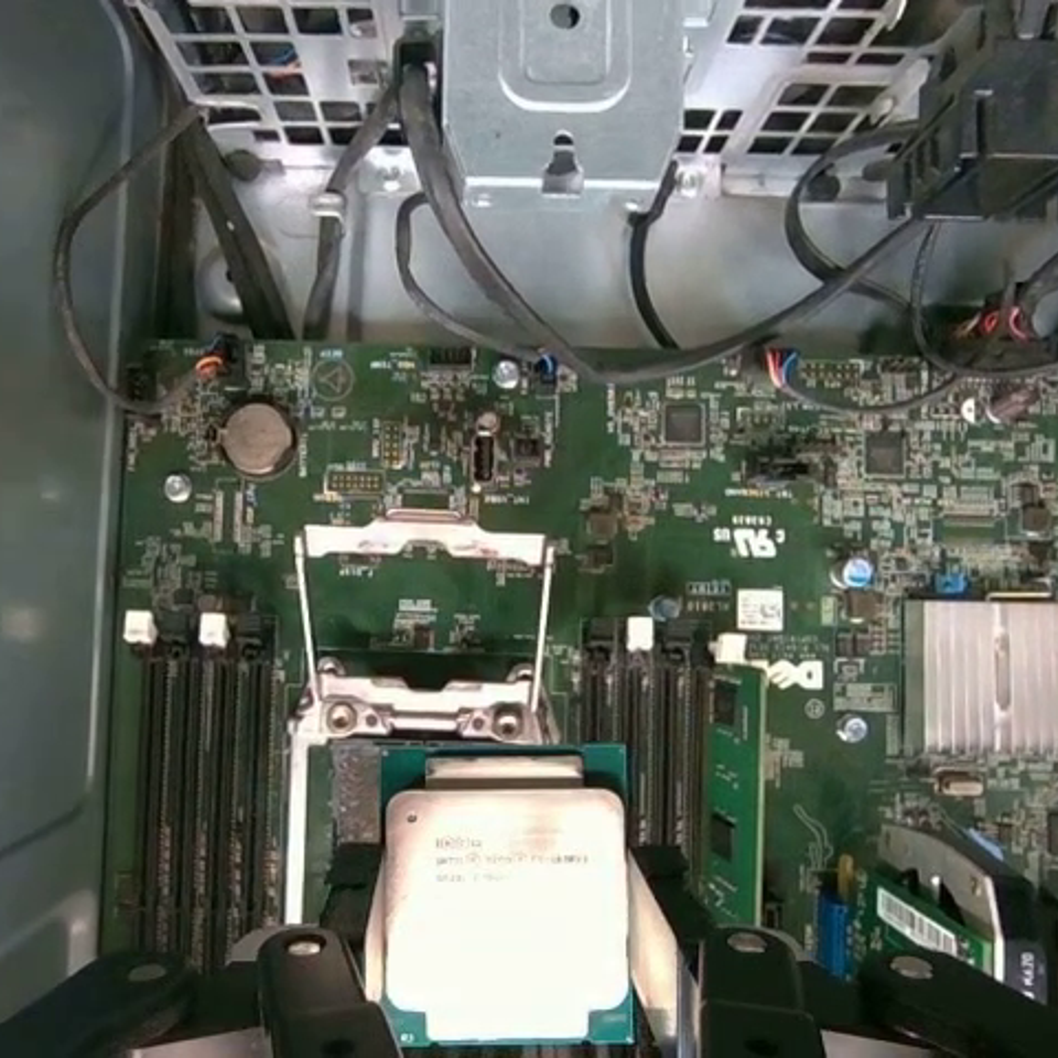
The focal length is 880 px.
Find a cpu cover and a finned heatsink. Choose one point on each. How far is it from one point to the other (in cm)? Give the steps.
Cpu cover: pixel (419, 534), depth ≈ 24.7 cm
Finned heatsink: pixel (990, 675), depth ≈ 23.7 cm
Difference across the image ≈ 16.1 cm
Depth difference = 24.7 - 23.7 = 1.0 cm
Straight-line distance = √(difference across the image² + depth difference²) = √(16.1² + 1.0²) = 16.1 cm
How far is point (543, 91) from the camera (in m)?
0.175
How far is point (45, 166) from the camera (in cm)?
21.0
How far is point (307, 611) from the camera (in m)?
0.239
